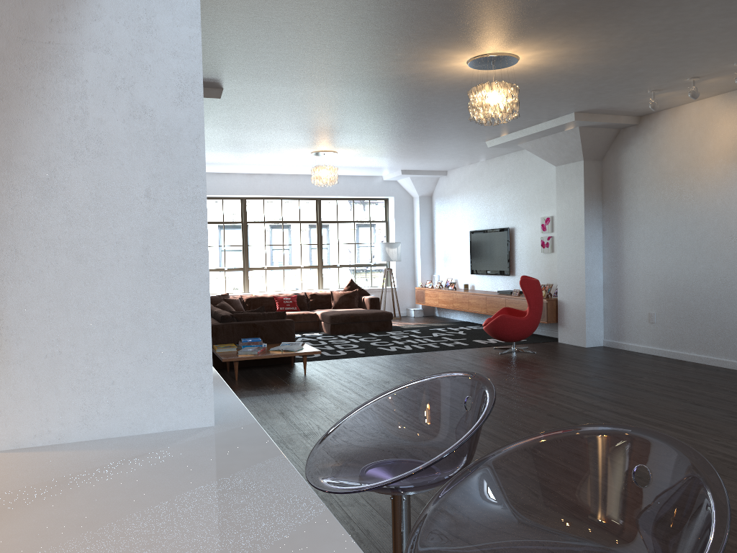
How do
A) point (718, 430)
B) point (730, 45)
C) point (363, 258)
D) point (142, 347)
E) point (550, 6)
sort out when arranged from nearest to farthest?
point (142, 347) < point (550, 6) < point (718, 430) < point (730, 45) < point (363, 258)

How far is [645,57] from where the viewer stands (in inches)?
219

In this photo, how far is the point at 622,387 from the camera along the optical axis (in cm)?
615

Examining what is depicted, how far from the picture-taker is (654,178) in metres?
7.87

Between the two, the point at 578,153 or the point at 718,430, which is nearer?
the point at 718,430

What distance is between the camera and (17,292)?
166 centimetres

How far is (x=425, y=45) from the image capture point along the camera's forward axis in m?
5.07

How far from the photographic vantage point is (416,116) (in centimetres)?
768

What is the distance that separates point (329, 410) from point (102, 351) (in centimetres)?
396

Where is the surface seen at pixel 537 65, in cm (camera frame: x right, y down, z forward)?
(151, -188, 569)

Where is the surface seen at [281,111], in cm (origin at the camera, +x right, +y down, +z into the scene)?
(-98, -187, 724)

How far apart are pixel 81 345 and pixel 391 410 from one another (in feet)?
2.87

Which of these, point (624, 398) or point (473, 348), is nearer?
point (624, 398)

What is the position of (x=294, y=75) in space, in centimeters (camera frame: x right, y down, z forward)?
(-68, -183, 581)

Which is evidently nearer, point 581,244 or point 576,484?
point 576,484

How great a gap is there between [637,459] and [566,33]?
444 cm

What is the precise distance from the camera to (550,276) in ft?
32.4

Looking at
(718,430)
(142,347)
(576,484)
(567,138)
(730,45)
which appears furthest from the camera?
(567,138)

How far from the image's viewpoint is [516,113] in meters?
5.54

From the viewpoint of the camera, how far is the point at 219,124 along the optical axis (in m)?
7.85

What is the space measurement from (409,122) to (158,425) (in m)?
6.78

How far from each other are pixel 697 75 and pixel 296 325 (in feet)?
23.8

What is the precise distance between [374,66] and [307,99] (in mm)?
1327
